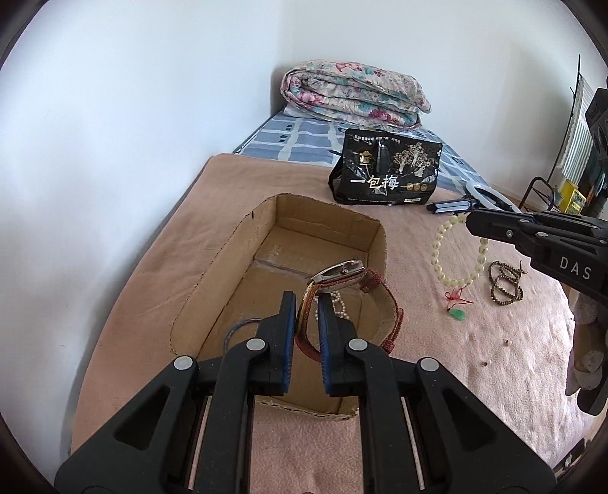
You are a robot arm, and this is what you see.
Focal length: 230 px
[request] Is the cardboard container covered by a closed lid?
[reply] No, it is open.
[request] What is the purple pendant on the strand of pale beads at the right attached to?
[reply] The pendant is green, not purple.
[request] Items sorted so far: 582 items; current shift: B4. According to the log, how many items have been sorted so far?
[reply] A total of 582 items have been sorted so far.
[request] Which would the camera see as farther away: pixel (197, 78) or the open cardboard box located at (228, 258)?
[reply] Pixel (197, 78) is more distant.
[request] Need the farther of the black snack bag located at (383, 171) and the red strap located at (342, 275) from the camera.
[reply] My answer is the black snack bag.
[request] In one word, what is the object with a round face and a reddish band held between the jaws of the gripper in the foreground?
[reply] Watch
